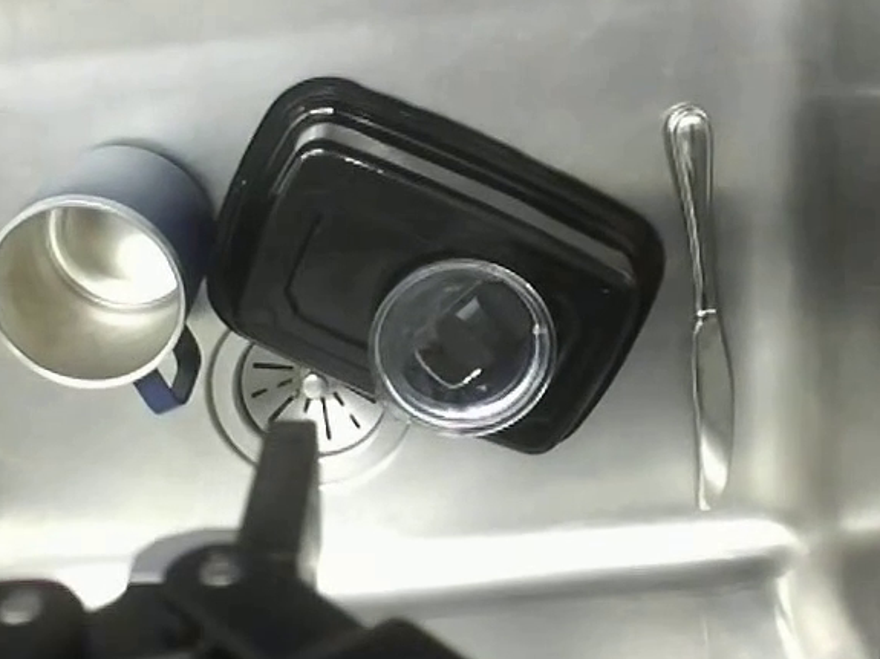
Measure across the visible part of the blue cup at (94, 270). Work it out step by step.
True size ~ 11.6 cm
Opposite edges: (74, 385), (117, 146)
Size in pixels = sqrt((117 - 74)**2 + (385 - 146)**2) = 243 px
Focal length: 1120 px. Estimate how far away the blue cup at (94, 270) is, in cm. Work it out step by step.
Distance = focal length * true size / size in pixels = 1120 * 11.6 / 243 = 53.5 cm
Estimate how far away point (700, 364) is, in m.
0.602
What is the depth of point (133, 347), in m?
0.530
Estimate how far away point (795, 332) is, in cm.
57.3
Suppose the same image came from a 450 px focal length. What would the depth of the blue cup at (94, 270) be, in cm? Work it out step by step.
Distance = focal length * true size / size in pixels = 450 * 11.6 / 243 = 21.5 cm
